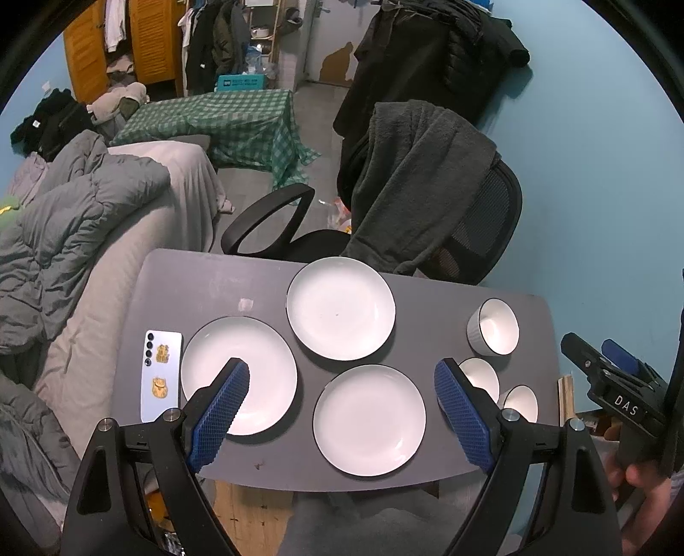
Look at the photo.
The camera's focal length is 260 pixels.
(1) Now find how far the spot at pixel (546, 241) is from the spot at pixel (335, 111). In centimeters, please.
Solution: They're about 194.6 cm apart.
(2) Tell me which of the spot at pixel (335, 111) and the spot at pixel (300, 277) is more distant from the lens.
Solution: Farther: the spot at pixel (335, 111)
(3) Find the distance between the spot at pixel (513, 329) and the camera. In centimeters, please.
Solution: Its depth is about 41.6 cm.
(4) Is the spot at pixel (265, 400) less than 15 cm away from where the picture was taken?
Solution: No
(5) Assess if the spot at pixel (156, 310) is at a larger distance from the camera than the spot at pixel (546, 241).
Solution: No
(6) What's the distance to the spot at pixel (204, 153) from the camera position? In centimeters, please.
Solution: Around 92.9 cm.
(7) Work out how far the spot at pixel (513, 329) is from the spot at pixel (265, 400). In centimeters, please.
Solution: Looks like 44.7 cm.
